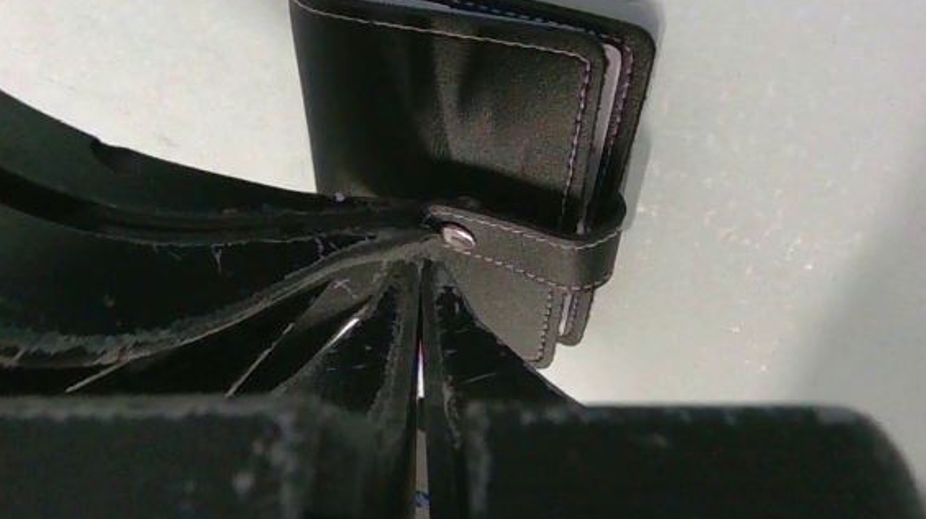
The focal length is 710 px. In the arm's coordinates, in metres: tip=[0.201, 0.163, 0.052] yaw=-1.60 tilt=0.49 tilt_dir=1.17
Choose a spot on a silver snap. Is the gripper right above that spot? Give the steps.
Silver snap: at (459, 238)
Going straight down, the gripper lands at: (471, 199)
Error right in the picture: about -0.001 m
Error up in the picture: about -0.009 m
Picture right, in the arm's axes = (cos(yaw), sin(yaw)) = (cos(-1.60), sin(-1.60)) = (-0.029, -1.000)
Picture up, in the arm's axes = (-sin(yaw), cos(yaw)) = (1.000, -0.029)
Move = error right * picture right + error up * picture up = -0.001 * (-0.029, -1.000) + (-0.009) * (1.000, -0.029) = (-0.009, 0.001) m
Goal = tip + move = (0.201, 0.163) + (-0.009, 0.001) = (0.192, 0.164) m
Distance to move = sqrt((-0.009)^2 + 0.001^2) = 0.009 m
Lined up (within 0.02 m)? 0.009 < 0.02, so yes
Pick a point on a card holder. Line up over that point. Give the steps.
Card holder: at (472, 84)
Going straight down, the gripper lands at: (471, 199)
Error right in the picture: about -0.001 m
Error up in the picture: about 0.032 m
Picture right, in the arm's axes = (cos(yaw), sin(yaw)) = (cos(-1.60), sin(-1.60)) = (-0.029, -1.000)
Picture up, in the arm's axes = (-sin(yaw), cos(yaw)) = (1.000, -0.029)
Move = error right * picture right + error up * picture up = -0.001 * (-0.029, -1.000) + 0.032 * (1.000, -0.029) = (0.032, 0.000) m
Goal = tip + move = (0.201, 0.163) + (0.032, 0.000) = (0.233, 0.163) m
Distance to move = sqrt(0.032^2 + 0.000^2) = 0.032 m
Already lined up (within 0.02 m)? 0.032 >= 0.02, so no
